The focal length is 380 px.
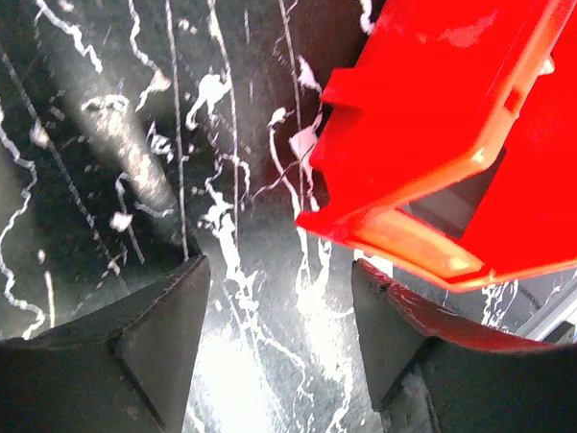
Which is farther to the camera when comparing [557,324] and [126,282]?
[557,324]

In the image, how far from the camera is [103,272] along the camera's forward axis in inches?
5.16

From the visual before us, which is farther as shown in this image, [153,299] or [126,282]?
[126,282]

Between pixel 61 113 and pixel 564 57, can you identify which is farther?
pixel 564 57

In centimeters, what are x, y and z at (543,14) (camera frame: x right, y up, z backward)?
(6.4, 5.1, -9.4)

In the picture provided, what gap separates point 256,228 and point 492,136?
96 millimetres

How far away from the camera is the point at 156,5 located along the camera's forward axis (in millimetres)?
115

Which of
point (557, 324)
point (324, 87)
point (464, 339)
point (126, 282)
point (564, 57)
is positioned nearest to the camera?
point (464, 339)

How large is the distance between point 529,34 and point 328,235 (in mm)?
83

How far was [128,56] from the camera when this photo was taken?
0.115 metres

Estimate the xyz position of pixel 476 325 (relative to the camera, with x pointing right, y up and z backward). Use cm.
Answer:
(4.1, -2.4, -8.2)

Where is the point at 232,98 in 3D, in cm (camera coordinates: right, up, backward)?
(-2.1, 4.4, -13.8)

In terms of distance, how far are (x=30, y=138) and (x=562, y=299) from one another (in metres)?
0.479

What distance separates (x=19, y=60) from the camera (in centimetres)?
10.1

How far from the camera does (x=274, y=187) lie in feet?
0.523

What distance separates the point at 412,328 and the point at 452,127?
57 mm

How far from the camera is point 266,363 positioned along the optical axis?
189 millimetres

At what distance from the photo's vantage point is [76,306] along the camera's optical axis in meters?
0.130

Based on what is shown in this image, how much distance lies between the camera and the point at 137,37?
11.5 centimetres

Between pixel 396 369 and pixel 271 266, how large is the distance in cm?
8.9

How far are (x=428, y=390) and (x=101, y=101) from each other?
118mm

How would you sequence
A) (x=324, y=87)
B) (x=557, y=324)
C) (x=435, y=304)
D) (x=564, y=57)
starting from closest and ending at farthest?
(x=435, y=304)
(x=324, y=87)
(x=564, y=57)
(x=557, y=324)

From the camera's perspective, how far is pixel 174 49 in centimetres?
12.2
